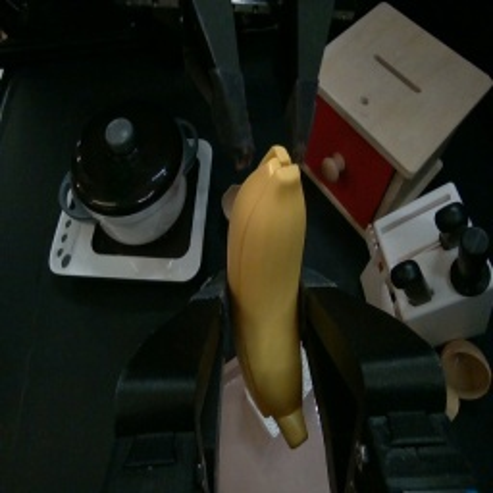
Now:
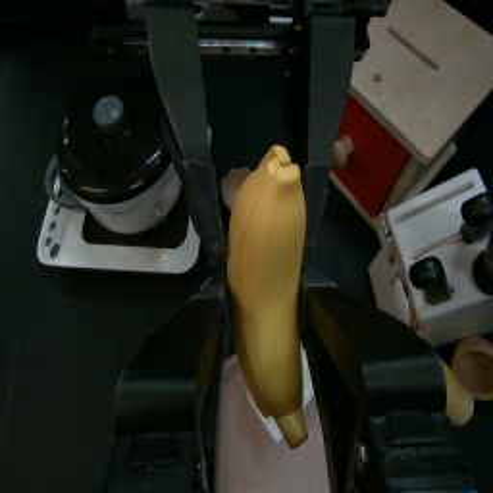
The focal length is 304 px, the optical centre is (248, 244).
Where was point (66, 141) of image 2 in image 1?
[79, 159]
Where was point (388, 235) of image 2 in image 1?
[375, 244]
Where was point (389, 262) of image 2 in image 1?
[379, 270]
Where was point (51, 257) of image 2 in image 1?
[62, 266]
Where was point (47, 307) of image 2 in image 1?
[57, 314]
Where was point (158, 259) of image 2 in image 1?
[163, 268]
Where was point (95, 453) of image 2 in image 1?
[102, 451]
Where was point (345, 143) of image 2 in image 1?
[337, 160]
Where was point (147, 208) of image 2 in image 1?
[153, 221]
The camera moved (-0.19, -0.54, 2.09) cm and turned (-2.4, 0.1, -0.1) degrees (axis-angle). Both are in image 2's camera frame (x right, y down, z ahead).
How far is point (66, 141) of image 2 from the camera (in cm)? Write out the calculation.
Match in image 1: (79, 159)
Lens distortion: small, but non-square pixels can throw off triangulation
Depth ≈ 27.0 cm
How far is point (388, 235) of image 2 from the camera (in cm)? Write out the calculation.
Match in image 1: (375, 244)
Lens distortion: small
Without the rotation = (375, 244) rotated by (2.4, -0.1, 0.1) degrees = (374, 231)
Shift in x = 374 − 388 = -14 px
Pixels from centre = 374 − 248 = 126 px
Depth = (focal length × move right − pixels from centre × move ahead) ÷ shift = (304 × (-0.19) − 126 × 2.09) ÷ (-14) = (-57.76 − 263.34) ÷ (-14) = -321.1 ÷ (-14) = 22.9 cm
